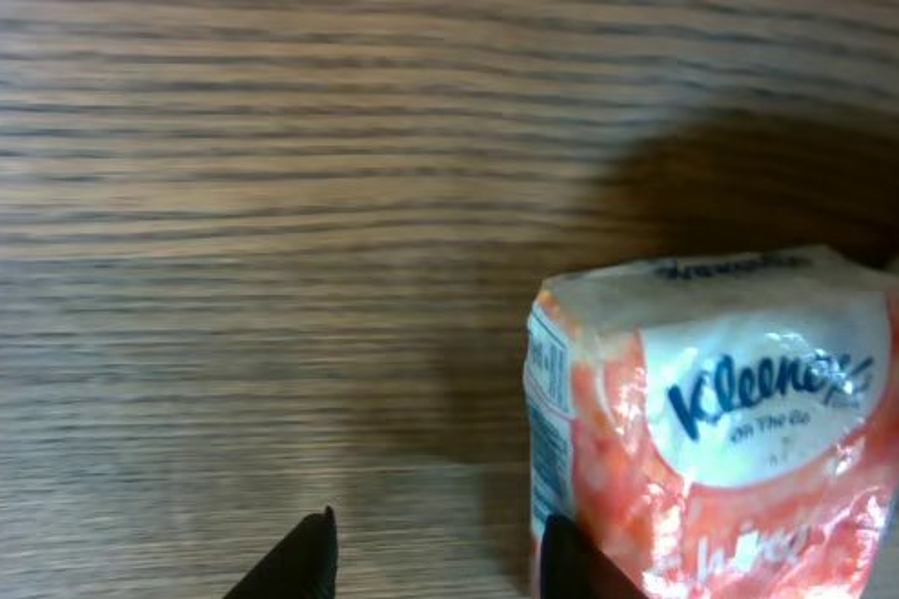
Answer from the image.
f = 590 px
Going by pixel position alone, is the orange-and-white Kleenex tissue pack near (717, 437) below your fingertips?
No.
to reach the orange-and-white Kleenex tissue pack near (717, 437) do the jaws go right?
Yes.
